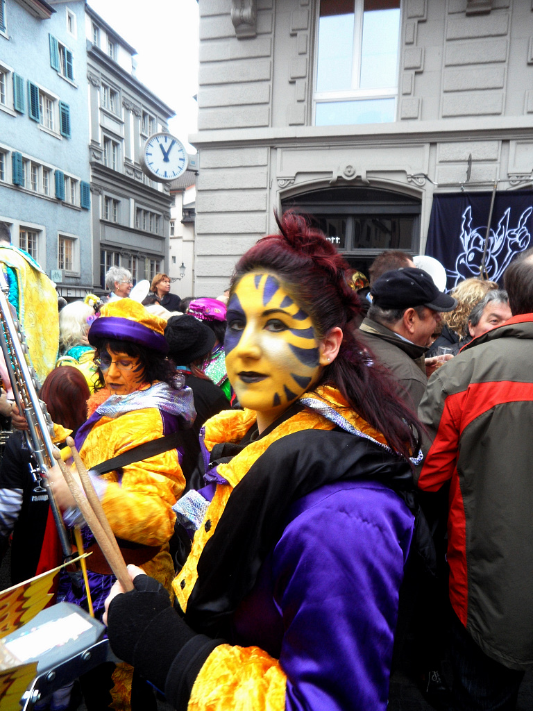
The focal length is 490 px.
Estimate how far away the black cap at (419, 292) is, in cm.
146.0
